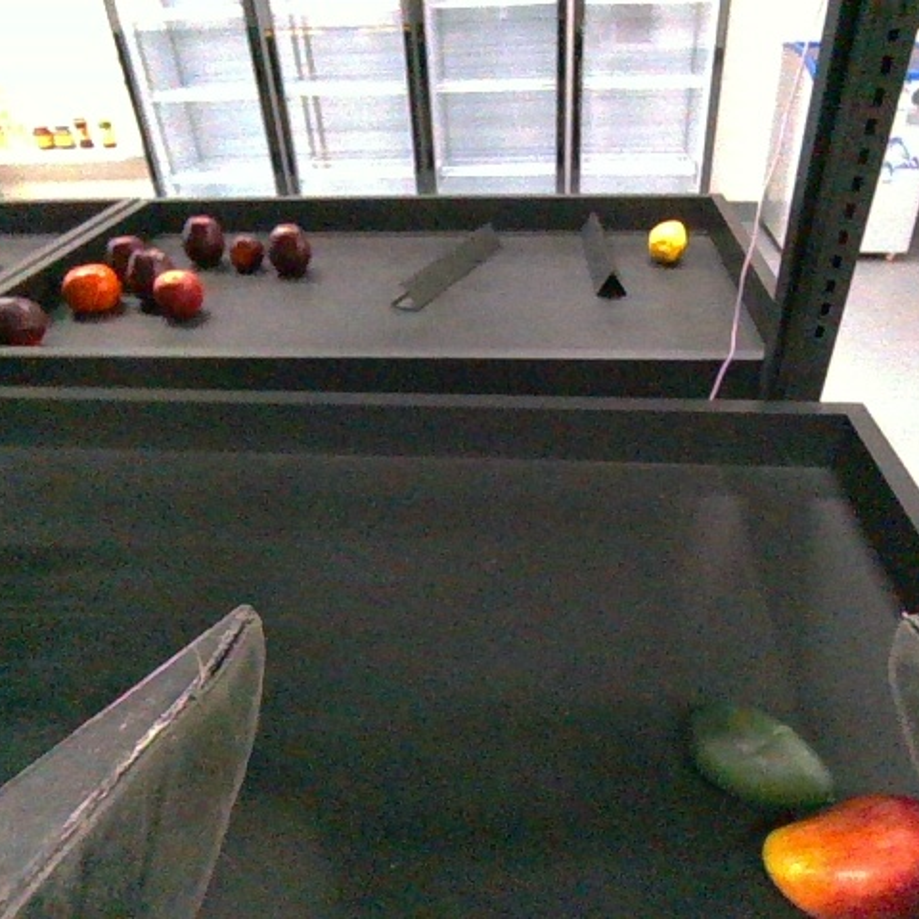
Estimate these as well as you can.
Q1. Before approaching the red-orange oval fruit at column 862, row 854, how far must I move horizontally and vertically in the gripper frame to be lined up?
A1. right 190 millimetres, down 336 millimetres

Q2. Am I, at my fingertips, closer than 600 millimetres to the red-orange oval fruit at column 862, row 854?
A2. yes

